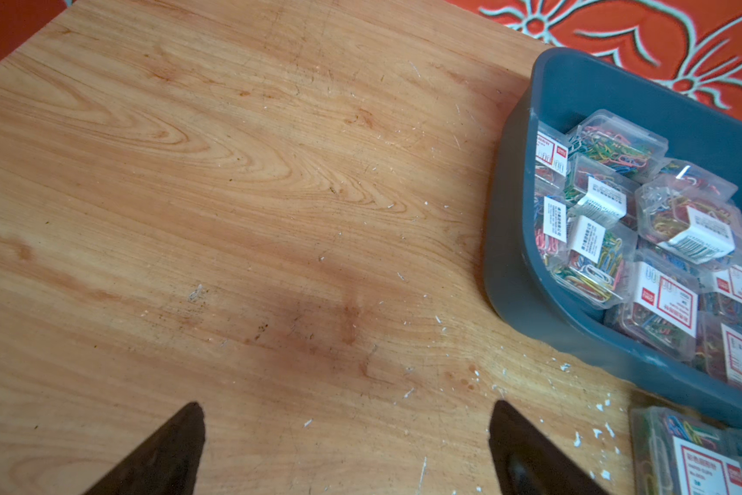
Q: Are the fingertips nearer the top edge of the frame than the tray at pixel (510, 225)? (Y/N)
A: N.
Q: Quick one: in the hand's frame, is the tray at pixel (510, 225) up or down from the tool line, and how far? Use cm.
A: Up by 1.8 centimeters.
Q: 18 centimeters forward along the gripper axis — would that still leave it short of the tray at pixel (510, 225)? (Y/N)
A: N.
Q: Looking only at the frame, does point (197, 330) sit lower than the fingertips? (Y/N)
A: N.
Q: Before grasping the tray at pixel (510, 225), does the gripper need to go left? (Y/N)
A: N.
